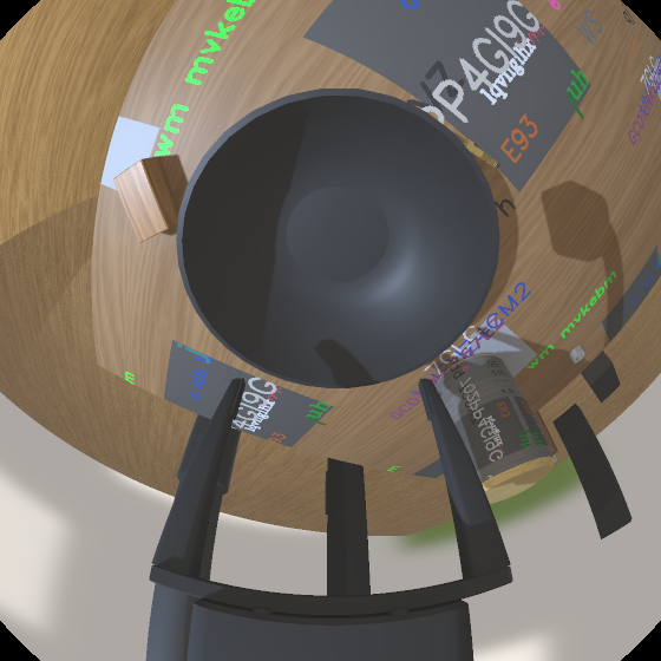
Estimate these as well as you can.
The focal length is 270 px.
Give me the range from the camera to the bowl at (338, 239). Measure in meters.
0.151 meters.

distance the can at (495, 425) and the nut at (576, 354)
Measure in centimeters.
15.9 centimeters.

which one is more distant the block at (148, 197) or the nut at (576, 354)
The nut.

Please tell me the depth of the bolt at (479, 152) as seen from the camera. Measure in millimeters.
113 millimeters.

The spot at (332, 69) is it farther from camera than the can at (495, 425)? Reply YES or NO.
NO.

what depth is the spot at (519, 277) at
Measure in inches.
6.5 inches.

